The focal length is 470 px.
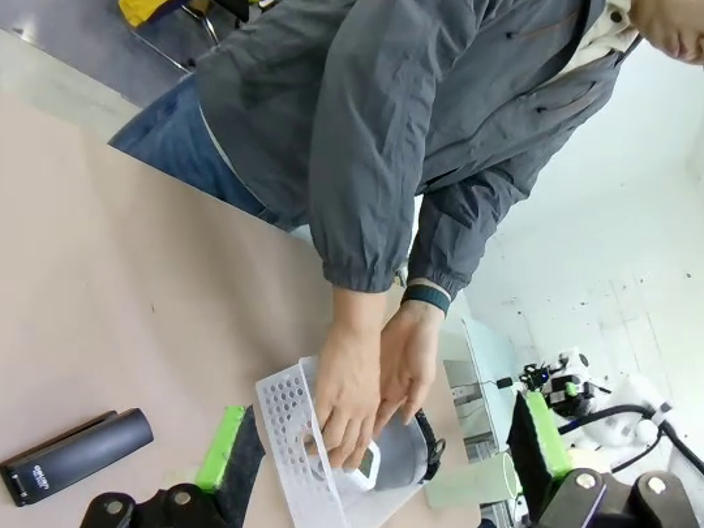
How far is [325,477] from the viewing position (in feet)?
1.498

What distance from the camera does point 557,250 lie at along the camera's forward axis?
352.1 centimetres

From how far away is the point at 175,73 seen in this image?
6.469 ft

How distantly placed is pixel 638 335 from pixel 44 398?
3.664 metres

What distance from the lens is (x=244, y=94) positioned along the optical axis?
56.6 centimetres

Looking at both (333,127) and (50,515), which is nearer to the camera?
(50,515)

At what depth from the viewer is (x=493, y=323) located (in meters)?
3.592

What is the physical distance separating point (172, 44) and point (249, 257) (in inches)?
75.98

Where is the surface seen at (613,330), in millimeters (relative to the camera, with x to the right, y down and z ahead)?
(1963, 497, 3158)

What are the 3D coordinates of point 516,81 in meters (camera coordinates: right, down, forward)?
(0.202, -0.224, 0.527)

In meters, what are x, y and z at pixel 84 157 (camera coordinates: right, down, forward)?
(-0.264, -0.106, 0.407)

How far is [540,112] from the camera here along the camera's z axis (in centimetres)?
59.0

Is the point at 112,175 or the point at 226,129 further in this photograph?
the point at 226,129

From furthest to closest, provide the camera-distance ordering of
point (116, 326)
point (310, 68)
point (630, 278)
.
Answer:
point (630, 278)
point (310, 68)
point (116, 326)

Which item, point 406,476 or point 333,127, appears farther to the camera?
point 406,476

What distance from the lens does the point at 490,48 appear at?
489 mm

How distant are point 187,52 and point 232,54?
6.147 ft

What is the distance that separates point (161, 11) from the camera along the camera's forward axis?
1.580m

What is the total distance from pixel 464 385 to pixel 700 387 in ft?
7.076

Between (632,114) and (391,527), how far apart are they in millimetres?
3123

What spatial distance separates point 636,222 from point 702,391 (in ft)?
4.665

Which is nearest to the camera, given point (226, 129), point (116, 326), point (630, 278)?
point (116, 326)

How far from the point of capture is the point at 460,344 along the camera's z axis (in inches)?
79.62
